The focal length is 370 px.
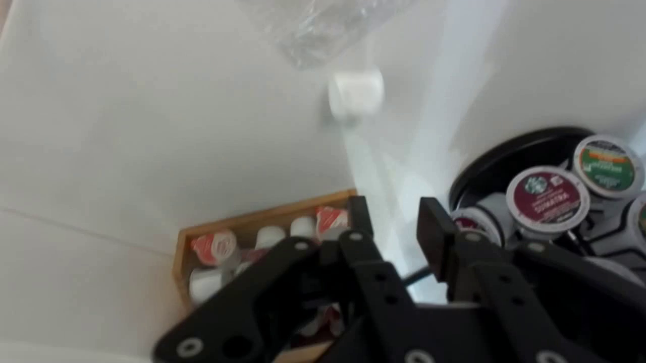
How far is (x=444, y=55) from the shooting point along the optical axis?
24.8cm

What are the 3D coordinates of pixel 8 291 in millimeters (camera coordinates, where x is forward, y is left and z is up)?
(272, 232, -80)

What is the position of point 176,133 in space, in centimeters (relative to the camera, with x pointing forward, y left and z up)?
(26.4, 10.6, 3.5)

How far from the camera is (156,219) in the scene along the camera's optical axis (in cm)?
32.8

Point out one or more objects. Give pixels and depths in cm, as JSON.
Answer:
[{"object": "brown shelf", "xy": [272, 213], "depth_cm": 33.4}, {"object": "shiny plastic packet", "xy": [325, 30], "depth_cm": 22.3}, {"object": "small white cup", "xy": [358, 94], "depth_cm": 26.0}, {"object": "counter", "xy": [126, 126], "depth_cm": 25.5}]

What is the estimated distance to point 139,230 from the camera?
0.336m

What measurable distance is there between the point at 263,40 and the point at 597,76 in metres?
0.248

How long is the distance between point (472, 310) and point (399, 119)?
0.674 ft

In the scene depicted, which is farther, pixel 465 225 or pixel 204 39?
pixel 465 225

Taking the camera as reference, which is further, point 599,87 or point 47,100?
point 599,87

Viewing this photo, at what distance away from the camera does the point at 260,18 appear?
21.3 centimetres

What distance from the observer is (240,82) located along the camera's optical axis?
241 mm

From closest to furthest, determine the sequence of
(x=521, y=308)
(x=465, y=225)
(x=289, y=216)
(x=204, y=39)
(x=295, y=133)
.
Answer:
(x=521, y=308) < (x=204, y=39) < (x=295, y=133) < (x=465, y=225) < (x=289, y=216)

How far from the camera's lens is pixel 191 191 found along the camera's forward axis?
1.012 ft

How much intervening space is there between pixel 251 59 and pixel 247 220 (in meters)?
0.154

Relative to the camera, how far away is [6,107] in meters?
0.233

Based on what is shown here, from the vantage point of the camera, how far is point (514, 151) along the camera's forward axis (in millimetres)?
307

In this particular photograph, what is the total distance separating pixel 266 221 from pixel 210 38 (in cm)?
17.1
